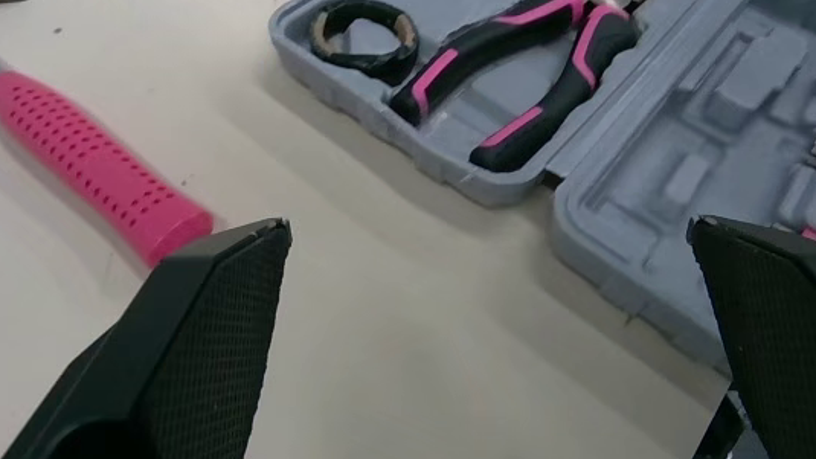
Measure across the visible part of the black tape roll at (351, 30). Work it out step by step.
Actual size ≈ 4.5 cm
Endpoints: (315, 18), (417, 54)
Apparent size = √((417 - 315)² + (54 - 18)²) = 108 px
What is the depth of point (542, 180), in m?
0.211
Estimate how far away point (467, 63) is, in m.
0.229
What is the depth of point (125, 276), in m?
0.193
